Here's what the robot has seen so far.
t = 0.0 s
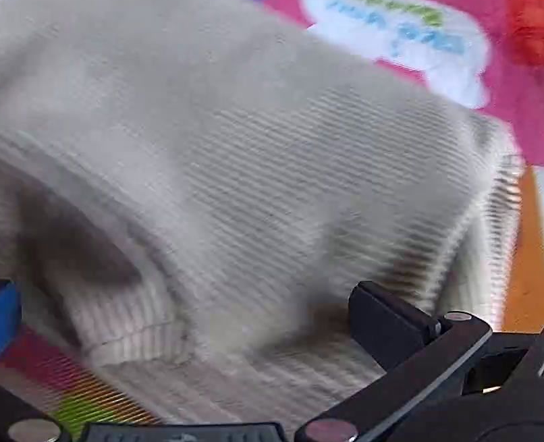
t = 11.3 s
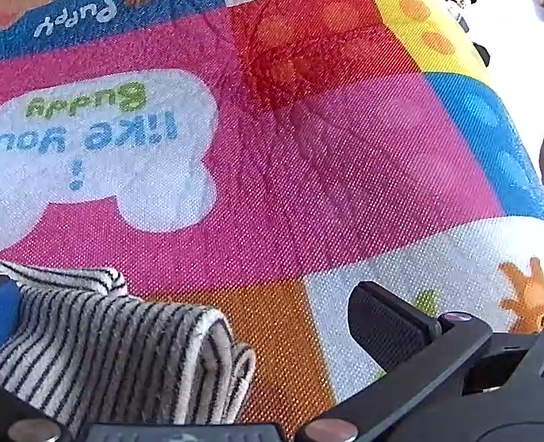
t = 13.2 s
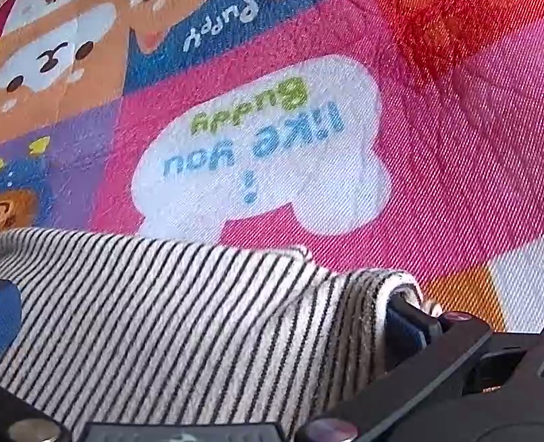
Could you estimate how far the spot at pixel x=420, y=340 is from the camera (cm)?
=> Roughly 9.8 centimeters
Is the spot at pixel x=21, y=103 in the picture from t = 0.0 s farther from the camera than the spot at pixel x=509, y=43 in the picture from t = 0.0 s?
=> No
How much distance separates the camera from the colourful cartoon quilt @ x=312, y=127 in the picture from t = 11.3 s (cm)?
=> Roughly 24.2 centimeters
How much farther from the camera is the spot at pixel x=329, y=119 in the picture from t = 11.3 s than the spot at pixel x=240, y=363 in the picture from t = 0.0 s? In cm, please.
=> 8.4 centimeters
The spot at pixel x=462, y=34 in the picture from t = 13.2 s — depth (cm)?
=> Roughly 22.8 centimeters
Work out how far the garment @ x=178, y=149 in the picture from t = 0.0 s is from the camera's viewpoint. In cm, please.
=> Roughly 18.2 centimeters
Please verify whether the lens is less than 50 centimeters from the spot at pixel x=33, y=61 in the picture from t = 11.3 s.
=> Yes
